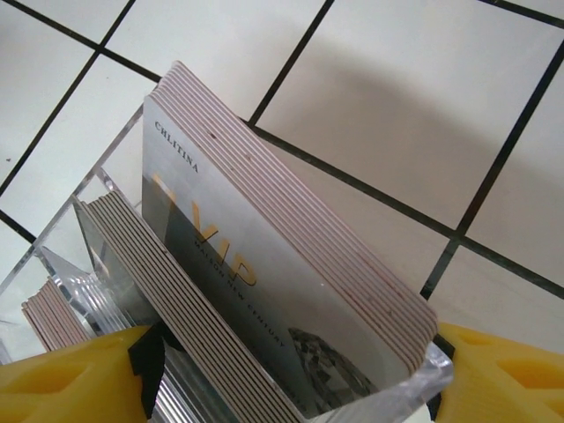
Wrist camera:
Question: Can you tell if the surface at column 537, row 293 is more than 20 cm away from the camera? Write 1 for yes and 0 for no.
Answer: 0

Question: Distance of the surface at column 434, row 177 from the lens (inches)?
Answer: 5.5 in.

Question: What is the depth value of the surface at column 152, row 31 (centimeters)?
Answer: 18.1 cm.

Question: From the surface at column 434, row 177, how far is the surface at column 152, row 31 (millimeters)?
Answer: 158 mm.

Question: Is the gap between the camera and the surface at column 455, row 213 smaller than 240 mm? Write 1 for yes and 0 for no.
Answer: 1

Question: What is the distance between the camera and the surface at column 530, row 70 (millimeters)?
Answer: 142 mm.

